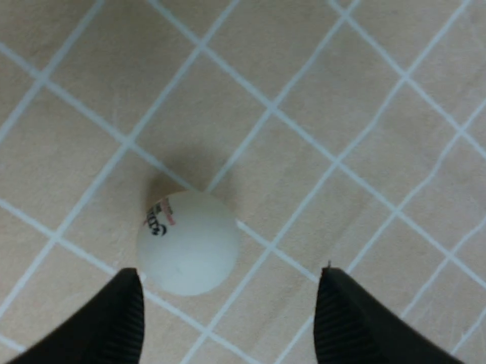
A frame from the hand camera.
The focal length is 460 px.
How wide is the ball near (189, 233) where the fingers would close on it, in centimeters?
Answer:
3.7 centimeters
